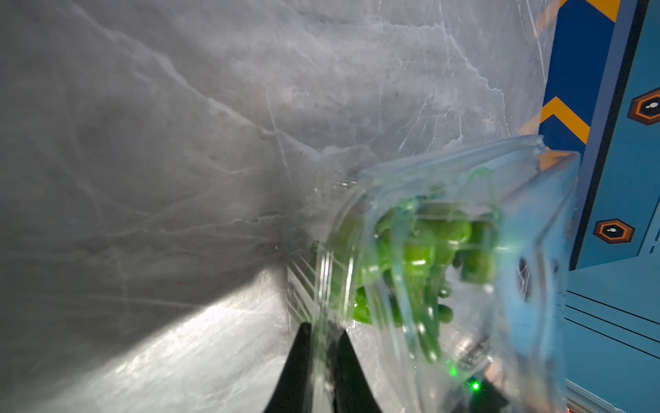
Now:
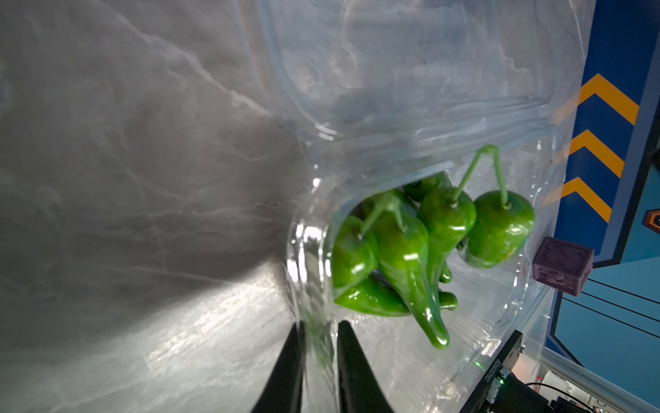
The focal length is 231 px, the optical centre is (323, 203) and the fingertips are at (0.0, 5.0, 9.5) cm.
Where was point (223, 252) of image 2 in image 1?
[196, 273]
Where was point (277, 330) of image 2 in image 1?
[255, 355]
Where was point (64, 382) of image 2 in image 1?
out of view
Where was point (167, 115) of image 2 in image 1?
[133, 122]
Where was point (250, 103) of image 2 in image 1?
[230, 111]
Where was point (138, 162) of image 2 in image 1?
[95, 174]
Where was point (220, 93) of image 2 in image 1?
[195, 100]
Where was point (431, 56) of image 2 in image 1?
[414, 72]
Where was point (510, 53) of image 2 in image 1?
[484, 74]
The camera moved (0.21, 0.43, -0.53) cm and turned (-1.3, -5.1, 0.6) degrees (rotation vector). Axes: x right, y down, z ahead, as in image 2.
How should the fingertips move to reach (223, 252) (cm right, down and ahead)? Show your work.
In image 1: (196, 273)
Lens distortion: small
With the camera's turn undone = (196, 273) rotated by (1.3, 5.1, -0.6) degrees = (223, 266)
Disparity in y = 266 - 252 = 14 px
Pixels from centre = 266 - 203 = 63 px
Depth = (focal length * move down - pixels from centre * move ahead) / disparity = (231 * 0.43 - 63 * (-0.53)) / 14 = (99.33 - (-33.39)) / 14 = 132.72 / 14 = 9.5 cm
Right of the camera = (x - centre x) * depth / focal length = (223 - 323) * 9.5 / 231 = -4.1 cm
Down from the camera = (y - centre y) * depth / focal length = (252 - 203) * 9.5 / 231 = 2.0 cm
From the fingertips = (right, down, depth) - fingertips = (-4.1, 2.0, 9.5) - (0.0, 5.0, 9.5) = (-4.1, -3.0, 0.0) cm
Between the fingers? no
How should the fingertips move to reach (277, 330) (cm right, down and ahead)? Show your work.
In image 1: (255, 355)
Lens distortion: small
With the camera's turn undone = (255, 355) rotated by (1.3, 5.1, -0.6) degrees = (279, 345)
Disparity in y = 345 - 330 = 15 px
Pixels from centre = 345 - 203 = 142 px
Depth = (focal length * move down - pixels from centre * move ahead) / disparity = (231 * 0.43 - 142 * (-0.53)) / 15 = (99.33 - (-75.26)) / 15 = 174.59 / 15 = 11.6 cm
Right of the camera ≈ -2.3 cm
Down from the camera ≈ 5.9 cm
From the fingertips = (right, down, depth) - fingertips = (-2.3, 5.9, 11.6) - (0.0, 5.0, 9.5) = (-2.3, 0.9, 2.1) cm
Between the fingers? no
